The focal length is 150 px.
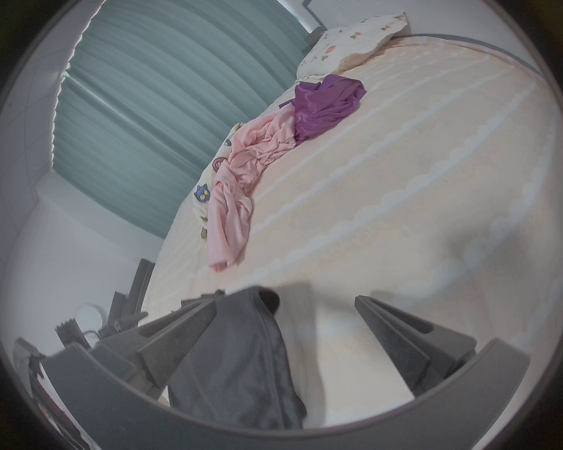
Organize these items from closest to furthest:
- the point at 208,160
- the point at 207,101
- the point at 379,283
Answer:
1. the point at 379,283
2. the point at 207,101
3. the point at 208,160

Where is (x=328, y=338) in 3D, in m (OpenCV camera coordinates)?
(0.038, 0.089, 0.101)

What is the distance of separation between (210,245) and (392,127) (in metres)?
0.316

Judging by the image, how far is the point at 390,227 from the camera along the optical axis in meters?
0.111

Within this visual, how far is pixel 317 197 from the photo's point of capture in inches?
7.23

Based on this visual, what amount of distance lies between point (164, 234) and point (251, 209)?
2691mm

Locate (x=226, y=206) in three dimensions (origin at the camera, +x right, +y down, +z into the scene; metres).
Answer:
(-0.097, -0.034, 0.259)

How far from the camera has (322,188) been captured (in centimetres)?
18.5

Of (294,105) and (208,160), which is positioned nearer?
(294,105)

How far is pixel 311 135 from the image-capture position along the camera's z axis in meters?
0.258

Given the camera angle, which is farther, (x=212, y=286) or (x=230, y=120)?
(x=230, y=120)

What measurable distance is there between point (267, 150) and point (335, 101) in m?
0.163

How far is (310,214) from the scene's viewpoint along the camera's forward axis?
0.588 feet

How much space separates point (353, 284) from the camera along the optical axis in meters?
0.112

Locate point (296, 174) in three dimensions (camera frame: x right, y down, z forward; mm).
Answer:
(25, -82, 238)

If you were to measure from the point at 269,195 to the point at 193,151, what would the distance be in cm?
156.6

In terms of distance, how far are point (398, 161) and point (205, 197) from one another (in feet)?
1.082

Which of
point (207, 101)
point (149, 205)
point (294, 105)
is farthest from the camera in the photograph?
point (149, 205)

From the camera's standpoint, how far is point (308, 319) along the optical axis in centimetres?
12.0

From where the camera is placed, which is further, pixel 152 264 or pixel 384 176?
pixel 152 264

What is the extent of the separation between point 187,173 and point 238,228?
5.643ft

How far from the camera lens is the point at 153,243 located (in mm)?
2094

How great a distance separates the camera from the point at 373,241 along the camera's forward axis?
11.6cm
